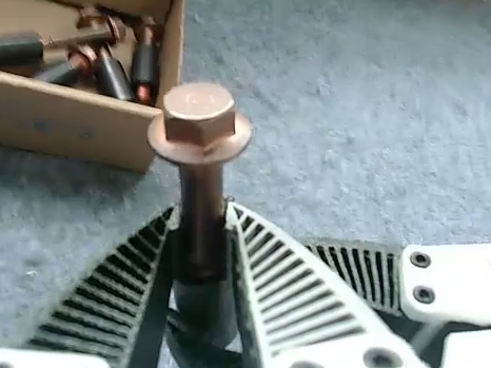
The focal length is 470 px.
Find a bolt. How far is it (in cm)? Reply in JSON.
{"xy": [200, 126], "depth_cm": 9.6}
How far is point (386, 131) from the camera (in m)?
0.384
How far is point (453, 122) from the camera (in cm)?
43.0
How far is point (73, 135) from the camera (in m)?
0.242
